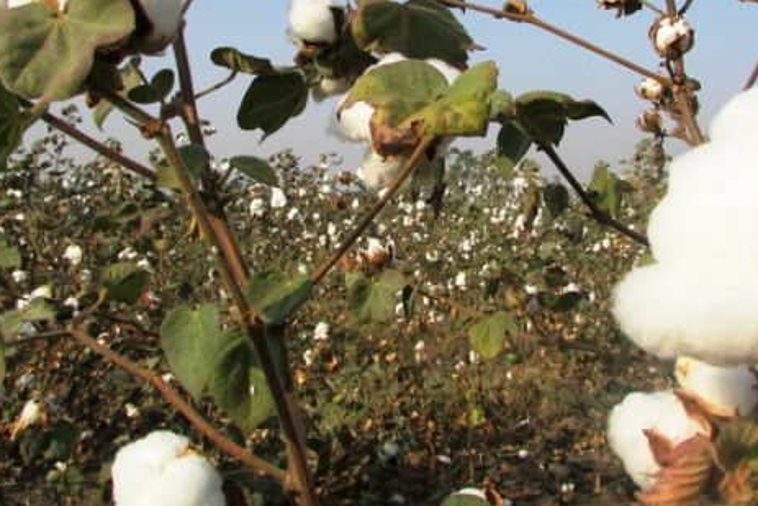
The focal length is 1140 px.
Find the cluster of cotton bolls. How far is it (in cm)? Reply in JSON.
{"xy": [752, 261], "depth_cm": 32.9}
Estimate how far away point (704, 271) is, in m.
0.332
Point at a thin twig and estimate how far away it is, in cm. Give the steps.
Position in the image: (588, 198)
Endpoints: (536, 144), (645, 248)
Apparent span = √((645 − 536)² + (248 − 144)²) = 151 px
Physical span ≈ 9.6 cm
Depth = focal length × physical span / apparent span = 1140 × 9.6 / 151 = 72.5 cm
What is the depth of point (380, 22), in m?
0.533
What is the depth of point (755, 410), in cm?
40.5
